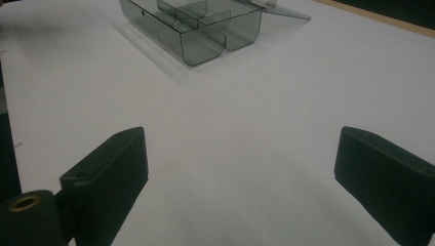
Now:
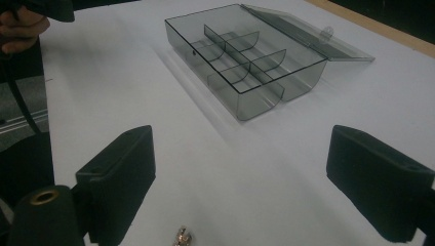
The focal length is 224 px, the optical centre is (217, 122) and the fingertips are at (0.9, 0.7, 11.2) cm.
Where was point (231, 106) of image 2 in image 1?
[179, 54]
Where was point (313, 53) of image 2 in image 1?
[250, 7]
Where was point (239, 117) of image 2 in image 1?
[187, 62]
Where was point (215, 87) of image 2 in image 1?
[168, 45]
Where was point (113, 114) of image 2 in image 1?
[71, 72]
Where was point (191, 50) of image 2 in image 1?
[141, 12]
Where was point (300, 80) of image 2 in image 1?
[241, 34]
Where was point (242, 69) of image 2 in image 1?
[191, 28]
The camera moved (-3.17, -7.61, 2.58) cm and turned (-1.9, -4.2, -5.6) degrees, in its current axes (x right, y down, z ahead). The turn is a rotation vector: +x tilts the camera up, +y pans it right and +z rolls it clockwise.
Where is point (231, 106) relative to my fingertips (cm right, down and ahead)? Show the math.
Same point in image 1: (179, 54)
Lens distortion: small
With the camera's turn undone = (179, 54) rotated by (1.9, 4.2, 5.6) degrees = (203, 44)
Disparity in y = 44 − 106 = -62 px
Pixels from centre = 44 − 122 = -78 px
Depth = (focal length × move down − pixels from centre × move ahead) ÷ disparity = (224 × (-7.61) − (-78) × 2.58) ÷ (-62) = (-1704.64 − (-201.24)) ÷ (-62) = -1503.4 ÷ (-62) = 24.2 cm
Right of the camera = (x − centre x) × depth ÷ focal length = (231 − 217) × 24.2 ÷ 224 = 1.5 cm
Down from the camera = (y − centre y) × depth ÷ focal length = (106 − 122) × 24.2 ÷ 224 = -1.7 cm
Offset = (right, down, depth) − fingertips = (1.5, -1.7, 24.2) − (0.9, 0.7, 11.2) = (0.6, -2.4, 13.0) cm
Between the fingers? no
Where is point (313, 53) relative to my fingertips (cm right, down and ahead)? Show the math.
Same point in image 1: (250, 7)
Lens distortion: small
With the camera's turn undone = (250, 7) rotated by (1.9, 4.2, 5.6) degrees = (280, 0)
Disparity in y = 0 − 53 = -53 px
Pixels from centre = 0 − 122 = -122 px
Depth = (focal length × move down − pixels from centre × move ahead) ÷ disparity = (224 × (-7.61) − (-122) × 2.58) ÷ (-53) = (-1704.64 − (-314.76)) ÷ (-53) = -1389.88 ÷ (-53) = 26.2 cm
Right of the camera ≈ 11.4 cm
Down from the camera ≈ -8.2 cm
Offset = (right, down, depth) − fingertips = (11.4, -8.2, 26.2) − (0.9, 0.7, 11.2) = (10.5, -8.9, 15.0) cm
Between the fingers? no
